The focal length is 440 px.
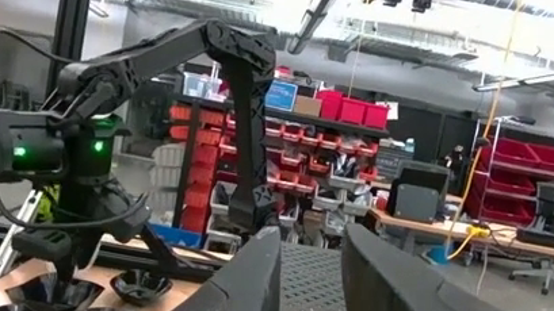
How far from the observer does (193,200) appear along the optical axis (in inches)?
104.67

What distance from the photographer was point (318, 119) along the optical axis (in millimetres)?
2301

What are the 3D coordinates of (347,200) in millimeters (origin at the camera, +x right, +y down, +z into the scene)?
(369, 240, 2322)

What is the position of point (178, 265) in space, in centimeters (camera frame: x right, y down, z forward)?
(-16.4, 18.3, 71.8)

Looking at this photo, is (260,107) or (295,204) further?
(295,204)

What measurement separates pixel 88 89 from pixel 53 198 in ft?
0.478

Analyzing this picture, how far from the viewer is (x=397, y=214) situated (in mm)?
2328

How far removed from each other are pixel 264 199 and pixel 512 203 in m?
4.023

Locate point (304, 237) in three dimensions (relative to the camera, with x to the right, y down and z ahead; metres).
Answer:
(0.146, 0.450, 2.402)

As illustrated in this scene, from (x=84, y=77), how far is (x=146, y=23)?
4.669 m

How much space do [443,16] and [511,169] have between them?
5.444ft

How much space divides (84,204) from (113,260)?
0.236 meters

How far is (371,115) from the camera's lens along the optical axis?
7.617ft

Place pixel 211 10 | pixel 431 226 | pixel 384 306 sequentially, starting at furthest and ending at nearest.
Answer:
pixel 211 10, pixel 431 226, pixel 384 306

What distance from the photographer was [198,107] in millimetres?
2684

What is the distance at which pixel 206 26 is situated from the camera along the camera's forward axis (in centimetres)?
58.5

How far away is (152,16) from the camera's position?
478.1cm

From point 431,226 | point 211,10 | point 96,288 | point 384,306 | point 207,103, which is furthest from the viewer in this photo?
point 211,10

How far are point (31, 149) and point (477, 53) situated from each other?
5.022 meters

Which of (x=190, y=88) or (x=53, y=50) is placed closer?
(x=53, y=50)

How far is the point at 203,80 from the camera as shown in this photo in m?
2.848

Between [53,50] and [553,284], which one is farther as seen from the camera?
[553,284]

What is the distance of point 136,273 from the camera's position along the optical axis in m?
0.642
